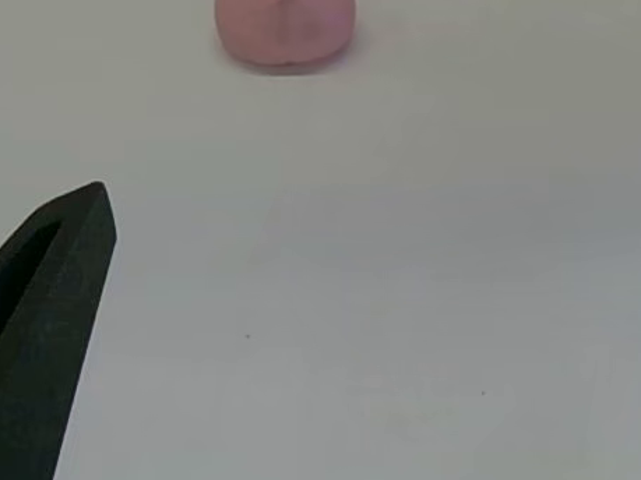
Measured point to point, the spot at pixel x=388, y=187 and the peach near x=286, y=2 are 102 millimeters apart.
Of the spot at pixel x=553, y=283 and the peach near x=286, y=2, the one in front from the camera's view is the spot at pixel x=553, y=283.
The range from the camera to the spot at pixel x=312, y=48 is 407 millimeters.
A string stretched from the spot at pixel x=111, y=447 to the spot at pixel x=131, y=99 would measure 178 millimeters.
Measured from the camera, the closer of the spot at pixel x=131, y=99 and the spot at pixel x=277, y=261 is the spot at pixel x=277, y=261.
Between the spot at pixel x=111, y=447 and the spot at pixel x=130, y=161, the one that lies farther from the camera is the spot at pixel x=130, y=161.
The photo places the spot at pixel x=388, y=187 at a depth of 356 millimeters.
